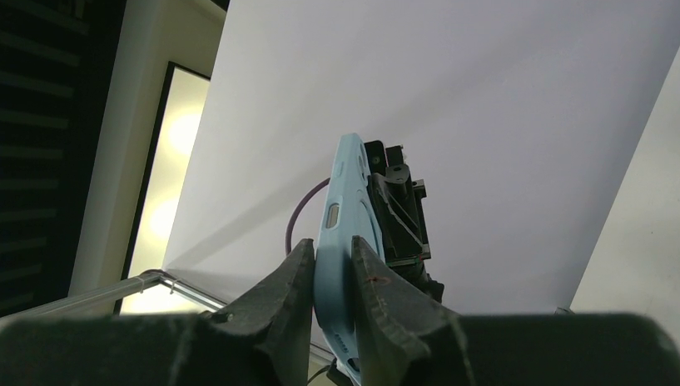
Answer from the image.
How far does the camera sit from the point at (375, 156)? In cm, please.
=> 38.9cm
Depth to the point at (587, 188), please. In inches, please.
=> 26.9in
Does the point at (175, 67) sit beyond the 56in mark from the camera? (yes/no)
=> yes
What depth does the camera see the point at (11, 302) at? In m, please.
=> 1.797m
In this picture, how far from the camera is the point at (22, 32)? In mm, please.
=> 1525mm
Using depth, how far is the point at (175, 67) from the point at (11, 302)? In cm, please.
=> 158.2cm
